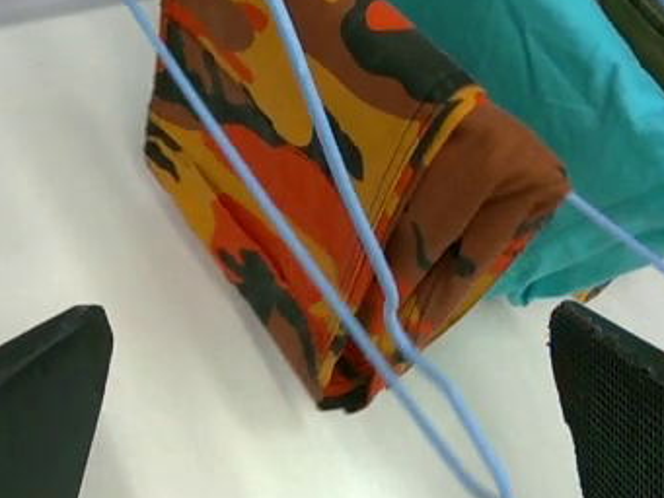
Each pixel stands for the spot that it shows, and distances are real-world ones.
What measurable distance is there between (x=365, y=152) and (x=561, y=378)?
23.4 cm

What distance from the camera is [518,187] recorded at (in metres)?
0.312

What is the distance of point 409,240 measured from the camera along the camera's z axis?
366 mm

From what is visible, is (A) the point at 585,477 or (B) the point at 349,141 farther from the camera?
(B) the point at 349,141

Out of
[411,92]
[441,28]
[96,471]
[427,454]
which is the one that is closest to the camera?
[411,92]

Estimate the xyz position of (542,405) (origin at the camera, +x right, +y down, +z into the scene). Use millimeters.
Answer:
(167, 125, 613)

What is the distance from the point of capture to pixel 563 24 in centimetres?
38.3

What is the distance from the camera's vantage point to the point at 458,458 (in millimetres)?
571

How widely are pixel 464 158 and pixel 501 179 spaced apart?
0.064 ft

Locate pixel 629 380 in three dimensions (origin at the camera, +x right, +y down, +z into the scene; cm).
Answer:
(4.3, 1.9, 11.1)

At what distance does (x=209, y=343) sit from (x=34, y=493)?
0.451m

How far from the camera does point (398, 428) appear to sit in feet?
1.887

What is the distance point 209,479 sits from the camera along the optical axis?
1.728ft

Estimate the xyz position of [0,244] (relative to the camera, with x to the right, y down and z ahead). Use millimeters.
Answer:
(-243, -4, 551)

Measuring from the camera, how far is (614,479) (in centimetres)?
11.8

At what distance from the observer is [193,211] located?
52.9 centimetres

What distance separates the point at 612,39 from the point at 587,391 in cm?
29.3

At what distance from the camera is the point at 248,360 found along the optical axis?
22.27 inches

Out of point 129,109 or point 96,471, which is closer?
point 96,471

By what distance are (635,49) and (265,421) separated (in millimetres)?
349

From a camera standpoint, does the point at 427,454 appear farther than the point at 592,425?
Yes

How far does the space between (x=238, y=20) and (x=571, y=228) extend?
218 mm

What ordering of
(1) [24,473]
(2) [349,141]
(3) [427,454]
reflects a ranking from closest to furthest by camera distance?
(1) [24,473]
(2) [349,141]
(3) [427,454]
